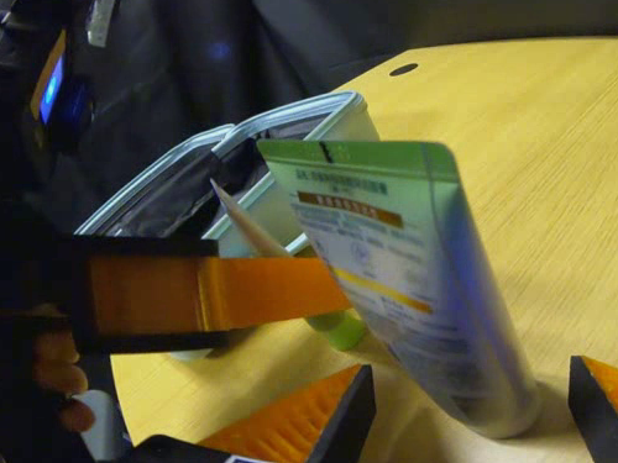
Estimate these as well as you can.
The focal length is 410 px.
Tell me: the surface at (x=414, y=450) or the surface at (x=333, y=400), which is nearer the camera? Reply in plain English. -> It looks like the surface at (x=333, y=400) is nearer.
Am I right that the surface at (x=506, y=103) is closer to the camera than the surface at (x=465, y=4), or not? Answer yes or no. -> yes
Depth reading at the surface at (x=334, y=126)? Reply in plain English. -> That's 0.363 m.
Please compare the surface at (x=372, y=452) and the surface at (x=545, y=15) and say which is nearer to the camera. Reply in plain English. -> That's the surface at (x=372, y=452).
How distant is the surface at (x=372, y=452) from the surface at (x=545, y=15)? Reply in plain English. -> Approximately 0.657 m.
Please give distance of the surface at (x=465, y=4) from the surface at (x=334, y=126). Reply in plain English. -> Best guess: 0.437 m.
